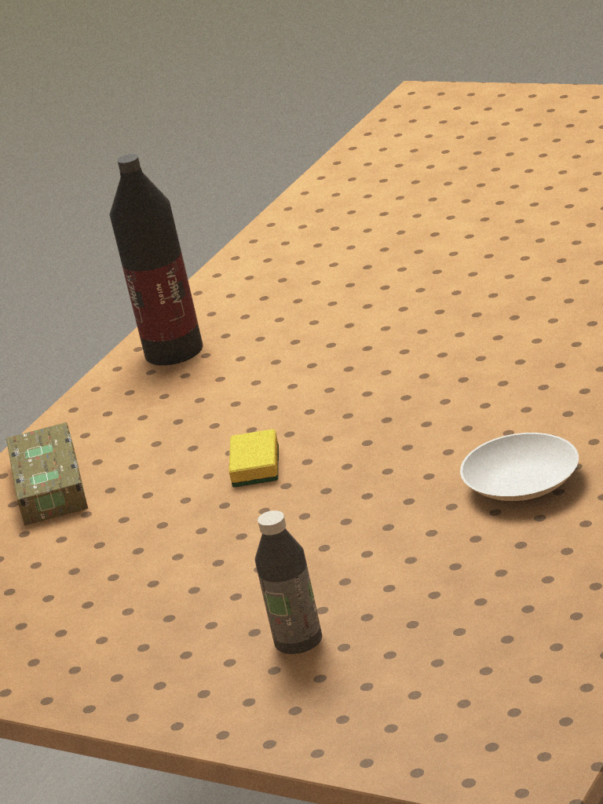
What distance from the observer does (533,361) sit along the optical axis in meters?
2.976

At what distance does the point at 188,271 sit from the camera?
4.980 metres

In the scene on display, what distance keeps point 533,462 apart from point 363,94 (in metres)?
3.133

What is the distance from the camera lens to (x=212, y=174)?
5.453 meters

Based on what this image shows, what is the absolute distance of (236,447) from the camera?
9.412 ft

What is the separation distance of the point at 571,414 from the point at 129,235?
687 mm

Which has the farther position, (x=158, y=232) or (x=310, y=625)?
(x=158, y=232)

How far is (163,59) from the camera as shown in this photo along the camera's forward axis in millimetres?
6271

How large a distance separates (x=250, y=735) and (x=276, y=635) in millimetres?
152

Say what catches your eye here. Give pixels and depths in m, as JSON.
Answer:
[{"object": "box", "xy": [45, 473], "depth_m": 2.870}, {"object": "bowl", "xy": [519, 465], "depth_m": 2.739}]

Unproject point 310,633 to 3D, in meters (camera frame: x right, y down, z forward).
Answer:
(0.010, 0.264, 2.476)

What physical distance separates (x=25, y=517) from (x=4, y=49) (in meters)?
4.004

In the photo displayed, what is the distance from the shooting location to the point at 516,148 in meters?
3.622

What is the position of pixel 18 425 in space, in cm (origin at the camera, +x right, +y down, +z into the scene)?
(-58.4, 4.8, 447.9)

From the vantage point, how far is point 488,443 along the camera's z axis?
275.3cm

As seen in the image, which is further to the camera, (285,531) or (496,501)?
(496,501)

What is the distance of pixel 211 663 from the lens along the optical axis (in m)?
2.496

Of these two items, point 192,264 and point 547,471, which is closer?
point 547,471
